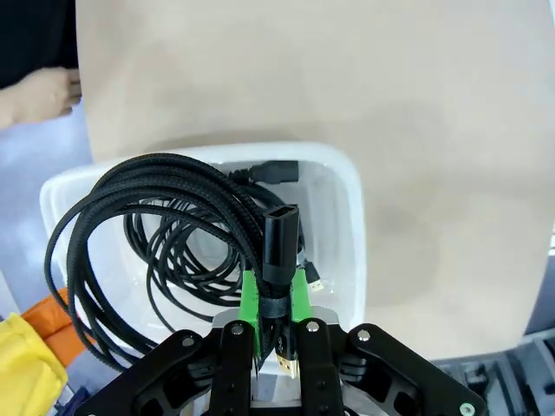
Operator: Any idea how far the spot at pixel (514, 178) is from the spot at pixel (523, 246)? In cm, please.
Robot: About 9.0 cm
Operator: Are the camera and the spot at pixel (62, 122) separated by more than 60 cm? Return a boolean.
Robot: True
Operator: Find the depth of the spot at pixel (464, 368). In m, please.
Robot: About 1.187 m
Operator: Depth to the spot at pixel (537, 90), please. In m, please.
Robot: About 0.237 m
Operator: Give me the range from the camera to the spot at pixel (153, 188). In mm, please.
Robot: About 136 mm
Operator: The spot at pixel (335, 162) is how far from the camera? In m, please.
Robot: About 0.208 m
